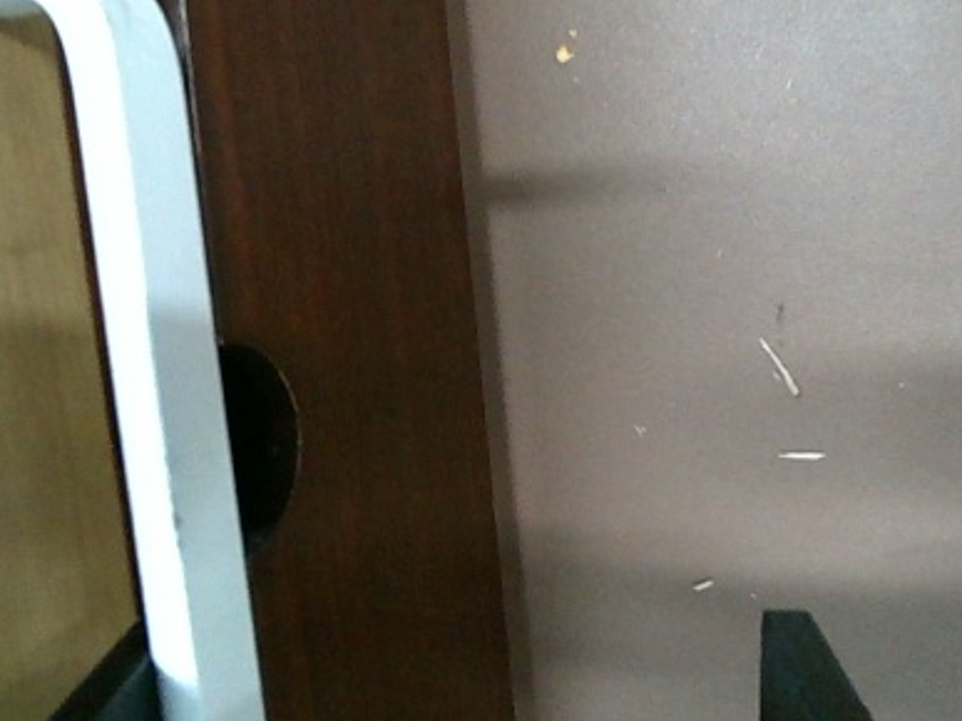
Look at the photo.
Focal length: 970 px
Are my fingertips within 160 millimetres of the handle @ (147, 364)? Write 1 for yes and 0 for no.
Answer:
1
